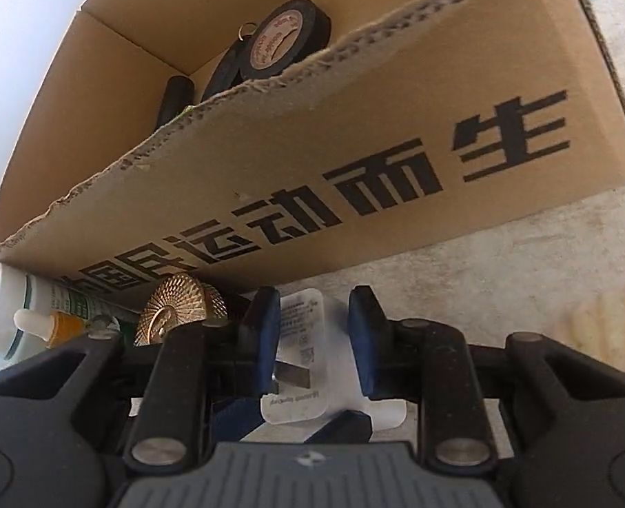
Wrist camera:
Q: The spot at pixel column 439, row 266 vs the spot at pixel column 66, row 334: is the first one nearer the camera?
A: Yes
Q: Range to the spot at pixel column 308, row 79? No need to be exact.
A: ~0.11 m
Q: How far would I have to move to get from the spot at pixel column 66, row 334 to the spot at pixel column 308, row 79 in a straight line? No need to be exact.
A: ~0.18 m
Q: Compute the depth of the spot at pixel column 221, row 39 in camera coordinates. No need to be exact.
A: ~0.37 m
